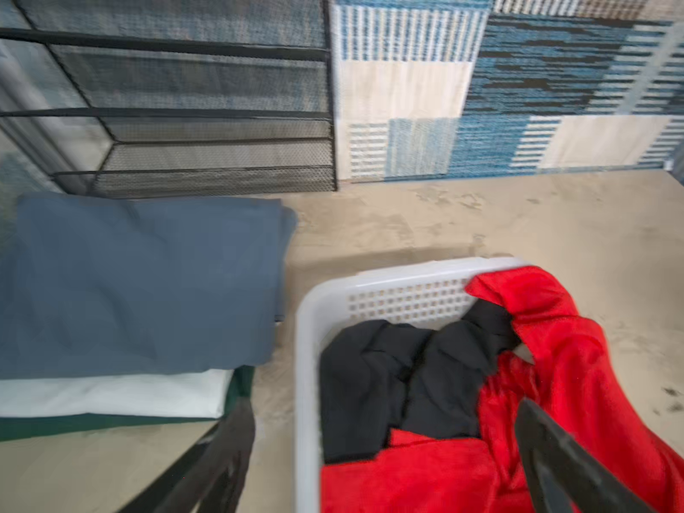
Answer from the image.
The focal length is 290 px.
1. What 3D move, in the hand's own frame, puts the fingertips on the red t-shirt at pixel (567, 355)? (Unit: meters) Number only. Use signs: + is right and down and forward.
[0.173, 0.115, 0.133]
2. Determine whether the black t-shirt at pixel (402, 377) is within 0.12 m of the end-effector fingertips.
No.
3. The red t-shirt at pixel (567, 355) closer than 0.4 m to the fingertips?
Yes.
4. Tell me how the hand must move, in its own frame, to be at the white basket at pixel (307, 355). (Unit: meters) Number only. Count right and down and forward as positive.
[-0.064, 0.100, 0.121]
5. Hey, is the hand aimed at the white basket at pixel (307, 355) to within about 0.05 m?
No.
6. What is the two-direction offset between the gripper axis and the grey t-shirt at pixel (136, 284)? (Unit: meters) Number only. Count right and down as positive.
[-0.263, 0.084]
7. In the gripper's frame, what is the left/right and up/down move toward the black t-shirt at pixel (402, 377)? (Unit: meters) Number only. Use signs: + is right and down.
[0.021, 0.145]
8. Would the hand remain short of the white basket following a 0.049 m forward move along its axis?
Yes.
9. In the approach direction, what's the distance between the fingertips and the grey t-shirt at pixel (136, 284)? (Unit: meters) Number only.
0.201
